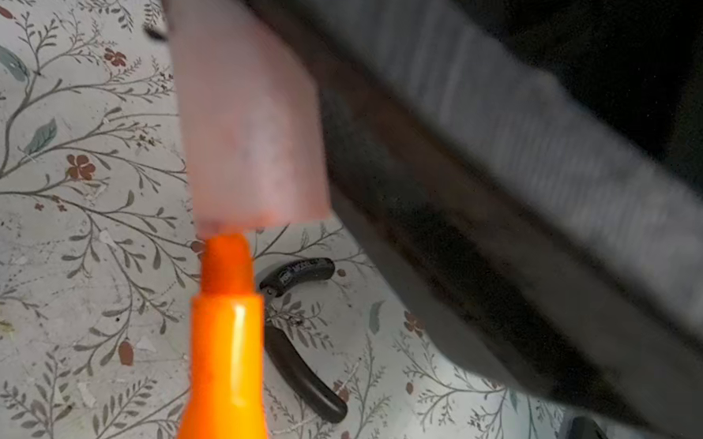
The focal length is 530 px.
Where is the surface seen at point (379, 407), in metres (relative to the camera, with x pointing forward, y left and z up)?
(0.308, -0.014, -0.101)

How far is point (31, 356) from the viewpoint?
17.9 centimetres

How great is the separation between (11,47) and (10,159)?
70mm

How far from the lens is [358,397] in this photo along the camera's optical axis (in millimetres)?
300

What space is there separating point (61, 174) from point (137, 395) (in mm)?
107

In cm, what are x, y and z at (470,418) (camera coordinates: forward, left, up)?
(36.6, -7.3, -12.2)

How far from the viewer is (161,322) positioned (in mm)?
231

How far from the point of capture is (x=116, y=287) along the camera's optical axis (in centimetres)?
22.3

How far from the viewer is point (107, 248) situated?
230mm

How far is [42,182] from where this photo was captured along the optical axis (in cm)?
22.3

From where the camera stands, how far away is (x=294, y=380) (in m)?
0.262

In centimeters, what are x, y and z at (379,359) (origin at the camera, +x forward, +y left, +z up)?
(33.1, -1.5, -8.0)

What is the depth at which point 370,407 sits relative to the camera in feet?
0.989

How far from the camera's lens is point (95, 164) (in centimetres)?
25.2
